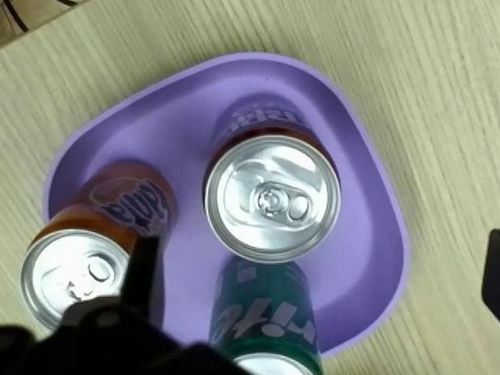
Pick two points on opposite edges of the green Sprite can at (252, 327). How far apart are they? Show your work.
Real size ≈ 5.3 cm
Opposite edges: (209, 334), (314, 318)
Size in pixels = √((314 − 209)² + (334 − 318)²) = 106 px
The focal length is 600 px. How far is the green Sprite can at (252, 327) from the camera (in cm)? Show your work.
Distance from the camera = focal length × real size / size in pixels = 600 × 5.3 / 106 = 30.0 cm
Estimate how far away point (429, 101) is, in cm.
33.1
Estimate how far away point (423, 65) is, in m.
0.325
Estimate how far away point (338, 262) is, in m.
0.361
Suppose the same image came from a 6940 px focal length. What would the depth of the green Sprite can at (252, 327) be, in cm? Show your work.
Distance from the camera = focal length × real size / size in pixels = 6940 × 5.3 / 106 = 347.0 cm
